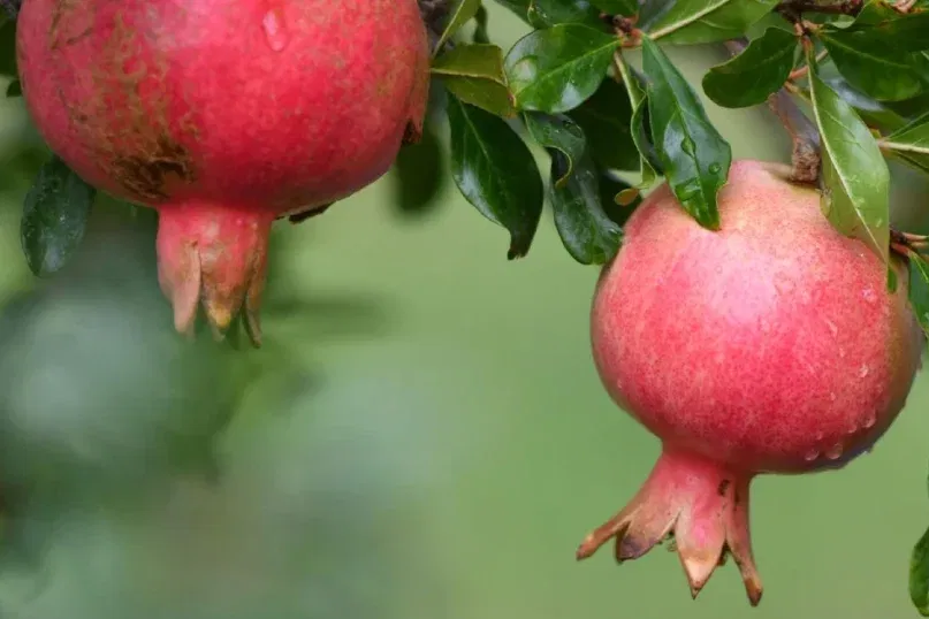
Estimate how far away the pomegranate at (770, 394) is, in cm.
236.6
